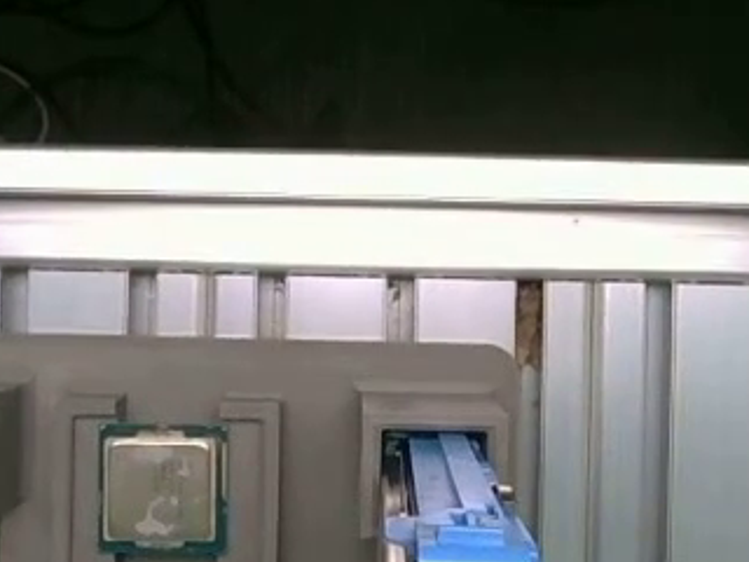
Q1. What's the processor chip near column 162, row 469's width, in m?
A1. 0.035 metres

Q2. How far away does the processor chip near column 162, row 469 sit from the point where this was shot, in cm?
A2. 26.5 centimetres

